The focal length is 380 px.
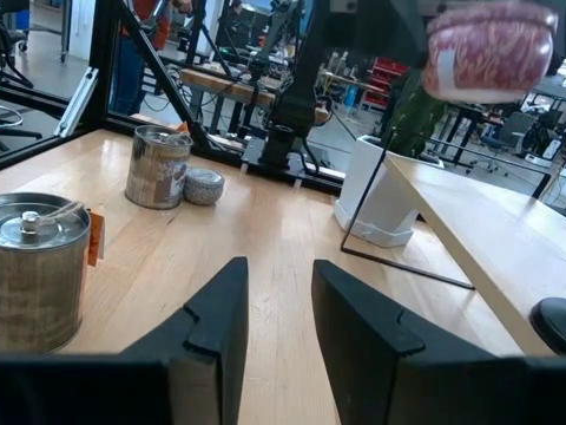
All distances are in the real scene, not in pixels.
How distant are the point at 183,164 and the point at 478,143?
14.974 ft

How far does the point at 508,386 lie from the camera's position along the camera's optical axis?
4.0cm

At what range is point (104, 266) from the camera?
354 mm

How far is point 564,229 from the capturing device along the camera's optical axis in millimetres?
387

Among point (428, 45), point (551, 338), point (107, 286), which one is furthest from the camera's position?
point (107, 286)

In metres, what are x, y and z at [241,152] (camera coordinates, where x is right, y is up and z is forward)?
(-0.086, 0.120, 0.766)

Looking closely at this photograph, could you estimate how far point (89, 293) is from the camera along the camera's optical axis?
31.5cm

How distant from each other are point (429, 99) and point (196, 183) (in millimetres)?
345

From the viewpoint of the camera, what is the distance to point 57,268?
228 mm

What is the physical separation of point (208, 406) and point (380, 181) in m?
0.53

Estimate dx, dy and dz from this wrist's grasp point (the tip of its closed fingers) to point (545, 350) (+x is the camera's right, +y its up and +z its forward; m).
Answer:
(0.111, -0.041, 0.063)

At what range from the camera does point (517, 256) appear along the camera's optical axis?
0.877 feet

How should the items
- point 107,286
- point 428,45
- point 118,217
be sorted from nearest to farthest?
point 428,45 → point 107,286 → point 118,217

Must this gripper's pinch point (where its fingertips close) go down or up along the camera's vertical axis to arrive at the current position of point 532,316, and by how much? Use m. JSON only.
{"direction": "down", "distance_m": 0.031}

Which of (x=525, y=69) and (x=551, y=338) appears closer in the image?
(x=551, y=338)

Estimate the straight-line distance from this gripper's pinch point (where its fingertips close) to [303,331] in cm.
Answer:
27.0

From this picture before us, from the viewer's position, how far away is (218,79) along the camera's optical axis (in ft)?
6.21

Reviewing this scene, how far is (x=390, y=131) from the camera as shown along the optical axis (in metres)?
0.57

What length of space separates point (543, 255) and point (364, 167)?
311 millimetres

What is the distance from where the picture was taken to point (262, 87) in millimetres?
1964

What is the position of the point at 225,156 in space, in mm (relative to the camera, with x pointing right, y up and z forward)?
(-111, 108, 731)

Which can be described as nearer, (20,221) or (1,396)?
(1,396)

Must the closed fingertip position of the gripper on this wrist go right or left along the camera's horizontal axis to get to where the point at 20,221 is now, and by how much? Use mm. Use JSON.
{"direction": "left", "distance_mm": 171}

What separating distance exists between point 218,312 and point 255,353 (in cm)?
26.3

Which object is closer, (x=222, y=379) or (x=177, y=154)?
(x=222, y=379)

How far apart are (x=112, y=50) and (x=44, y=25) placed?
5.38 metres

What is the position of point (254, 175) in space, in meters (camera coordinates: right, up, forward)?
(-0.056, 0.070, 0.722)
